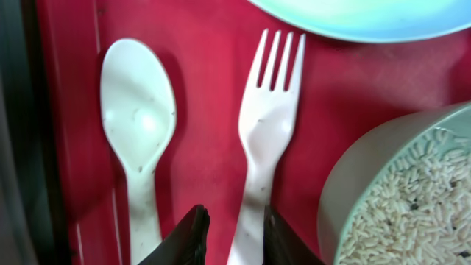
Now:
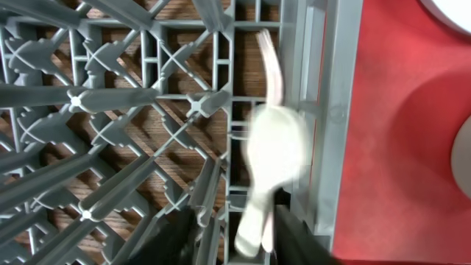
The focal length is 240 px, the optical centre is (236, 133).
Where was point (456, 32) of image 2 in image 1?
[312, 41]
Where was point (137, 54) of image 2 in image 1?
out of view
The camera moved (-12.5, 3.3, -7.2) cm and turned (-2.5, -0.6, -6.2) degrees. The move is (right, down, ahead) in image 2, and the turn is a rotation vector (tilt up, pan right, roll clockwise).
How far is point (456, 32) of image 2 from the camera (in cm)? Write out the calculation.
Same point in image 1: (312, 41)
Lens distortion: small
With the camera's turn undone = (312, 41) rotated by (2.5, 0.6, 6.2) degrees = (326, 38)
Parallax in x = 326 - 456 = -130 px
Pixels from centre = 326 - 236 = 90 px
Depth = (focal length × move right - pixels from centre × move ahead) / parallax = (240 × (-12.5) - 90 × (-7.2)) / (-130) = (-3000 - (-648)) / (-130) = -2352 / (-130) = 18.1 cm
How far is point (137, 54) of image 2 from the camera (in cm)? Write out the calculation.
Same point in image 1: out of view, so can't triangulate
Depth by eye ≈ 18.4 cm
